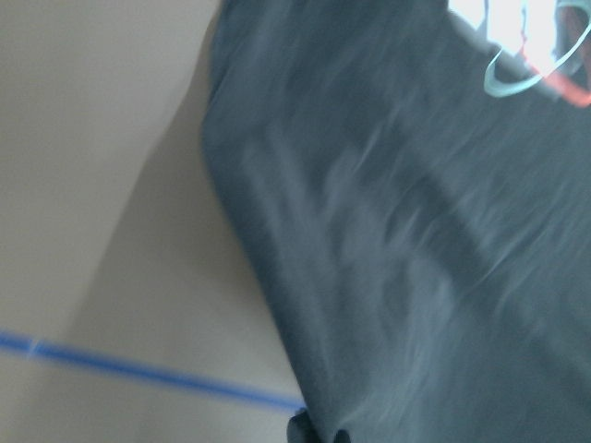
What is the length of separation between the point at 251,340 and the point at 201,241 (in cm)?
8.7

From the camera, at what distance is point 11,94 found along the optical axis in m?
0.26

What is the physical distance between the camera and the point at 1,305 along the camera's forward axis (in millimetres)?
265

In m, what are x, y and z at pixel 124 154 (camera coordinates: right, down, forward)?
(-0.114, -0.046, 0.285)

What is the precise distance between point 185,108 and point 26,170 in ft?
0.35

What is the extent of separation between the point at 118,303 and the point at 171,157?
105 millimetres

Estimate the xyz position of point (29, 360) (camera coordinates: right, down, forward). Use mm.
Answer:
(-170, 87, 273)

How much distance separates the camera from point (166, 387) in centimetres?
30.9

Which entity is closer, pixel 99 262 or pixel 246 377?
pixel 99 262

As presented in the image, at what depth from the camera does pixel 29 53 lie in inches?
10.27

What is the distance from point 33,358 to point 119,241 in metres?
0.09

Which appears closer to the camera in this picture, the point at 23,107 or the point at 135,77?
the point at 23,107

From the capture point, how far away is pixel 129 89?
28.4 cm

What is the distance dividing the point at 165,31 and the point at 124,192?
0.11 meters

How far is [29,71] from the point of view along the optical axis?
26.2 cm

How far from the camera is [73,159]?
27.4 cm

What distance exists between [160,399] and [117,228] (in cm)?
12.6

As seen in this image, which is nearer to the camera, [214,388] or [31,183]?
[31,183]

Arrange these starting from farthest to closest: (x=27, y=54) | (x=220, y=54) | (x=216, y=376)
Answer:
(x=216, y=376) > (x=220, y=54) > (x=27, y=54)

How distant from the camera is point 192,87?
0.30 m

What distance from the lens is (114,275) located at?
28.9 centimetres

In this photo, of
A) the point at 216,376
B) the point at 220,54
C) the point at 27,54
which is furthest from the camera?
the point at 216,376

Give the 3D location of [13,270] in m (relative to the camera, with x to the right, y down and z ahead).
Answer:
(-0.176, 0.029, 0.266)
